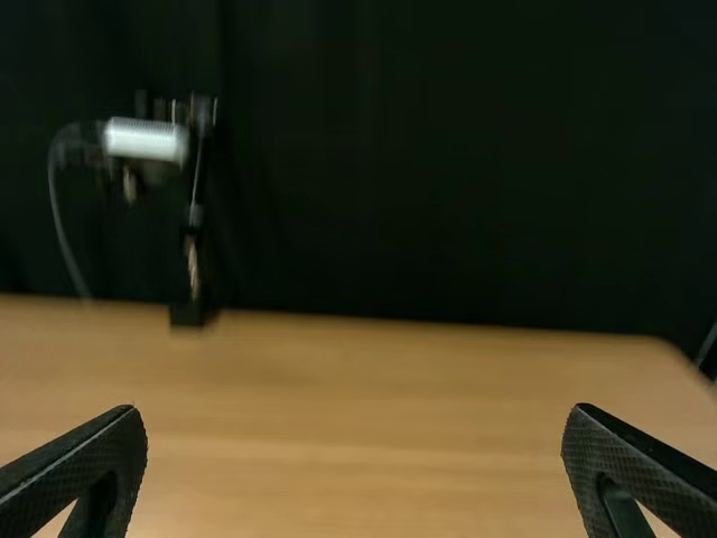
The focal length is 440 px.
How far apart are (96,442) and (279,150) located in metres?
0.604

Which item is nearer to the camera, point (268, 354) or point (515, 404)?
point (515, 404)

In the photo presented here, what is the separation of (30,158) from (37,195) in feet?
0.191

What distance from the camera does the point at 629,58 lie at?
0.576 m

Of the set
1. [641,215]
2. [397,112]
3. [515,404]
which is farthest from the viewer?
[641,215]

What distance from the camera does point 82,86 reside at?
1.985 ft

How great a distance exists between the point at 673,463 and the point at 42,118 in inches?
31.09

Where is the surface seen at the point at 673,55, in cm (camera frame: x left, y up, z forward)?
(-42.9, 28.7, 57.3)

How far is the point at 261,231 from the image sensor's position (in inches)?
27.59

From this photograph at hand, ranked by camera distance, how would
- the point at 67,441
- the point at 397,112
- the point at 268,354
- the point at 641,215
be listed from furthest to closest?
the point at 641,215
the point at 397,112
the point at 268,354
the point at 67,441

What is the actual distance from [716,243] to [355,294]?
58.9 cm

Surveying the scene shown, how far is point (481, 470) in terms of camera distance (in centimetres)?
43.6

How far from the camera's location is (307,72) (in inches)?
23.35

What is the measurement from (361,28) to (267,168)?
0.233m

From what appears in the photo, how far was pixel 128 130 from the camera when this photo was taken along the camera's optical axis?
17.61 inches

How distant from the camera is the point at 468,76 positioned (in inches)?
23.24

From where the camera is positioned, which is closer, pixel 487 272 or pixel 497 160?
pixel 497 160

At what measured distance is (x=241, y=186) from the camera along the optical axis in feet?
2.192

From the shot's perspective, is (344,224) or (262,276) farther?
(262,276)

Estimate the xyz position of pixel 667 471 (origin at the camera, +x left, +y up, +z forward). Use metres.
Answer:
(-0.047, -0.030, 0.064)

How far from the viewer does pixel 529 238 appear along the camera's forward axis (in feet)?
2.280

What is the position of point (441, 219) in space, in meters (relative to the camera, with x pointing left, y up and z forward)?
(-0.142, 0.081, 0.683)

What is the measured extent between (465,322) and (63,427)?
59.9 centimetres
